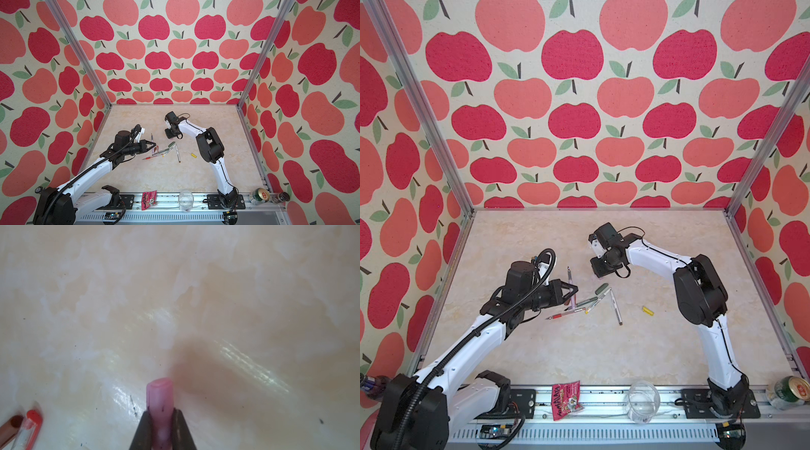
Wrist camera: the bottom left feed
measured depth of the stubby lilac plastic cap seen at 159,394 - 9.4 cm
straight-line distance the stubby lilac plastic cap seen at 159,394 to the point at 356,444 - 11.5 cm
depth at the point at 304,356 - 10.9 cm
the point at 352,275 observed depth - 10.1 cm
